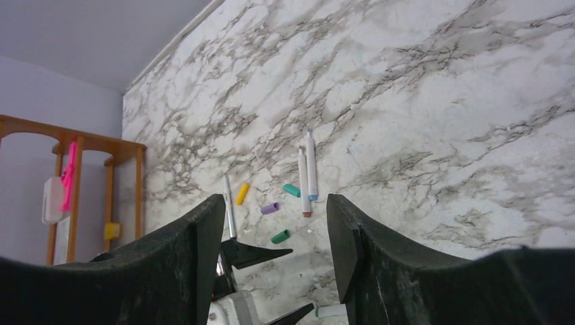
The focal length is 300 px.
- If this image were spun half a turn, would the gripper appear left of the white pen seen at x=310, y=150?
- No.
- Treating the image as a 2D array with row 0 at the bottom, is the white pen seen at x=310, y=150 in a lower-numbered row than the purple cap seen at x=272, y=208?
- No.
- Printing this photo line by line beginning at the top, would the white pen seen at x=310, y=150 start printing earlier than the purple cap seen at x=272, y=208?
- Yes.
